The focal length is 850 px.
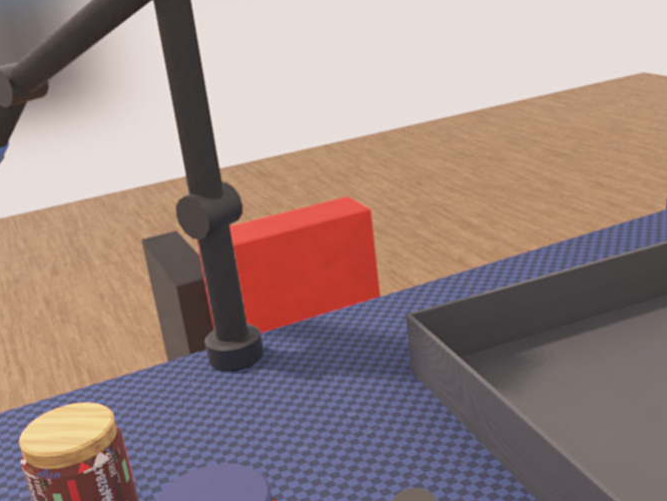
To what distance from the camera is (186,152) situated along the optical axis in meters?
0.95

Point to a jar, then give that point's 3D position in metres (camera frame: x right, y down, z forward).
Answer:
(82, 481), at (-0.194, 0.179, 0.659)

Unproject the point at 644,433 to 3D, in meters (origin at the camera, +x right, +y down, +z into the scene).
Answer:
(0.302, 0.178, 0.818)

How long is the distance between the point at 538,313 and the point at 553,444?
0.34m

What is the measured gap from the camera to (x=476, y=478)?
79.1cm

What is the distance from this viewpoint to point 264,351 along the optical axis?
107.8cm

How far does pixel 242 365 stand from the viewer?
1035 millimetres

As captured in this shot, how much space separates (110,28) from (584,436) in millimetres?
686

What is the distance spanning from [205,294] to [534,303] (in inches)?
52.10

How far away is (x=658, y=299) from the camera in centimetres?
107.3

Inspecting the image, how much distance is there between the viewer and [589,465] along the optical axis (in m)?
0.78

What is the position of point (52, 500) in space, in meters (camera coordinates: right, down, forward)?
(-0.218, 0.194, 0.663)

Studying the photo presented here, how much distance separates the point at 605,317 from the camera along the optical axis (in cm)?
104.6

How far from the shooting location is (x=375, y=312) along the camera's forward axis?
1.14 m

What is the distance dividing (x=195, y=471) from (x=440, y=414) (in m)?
0.36

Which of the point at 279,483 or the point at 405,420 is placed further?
the point at 405,420
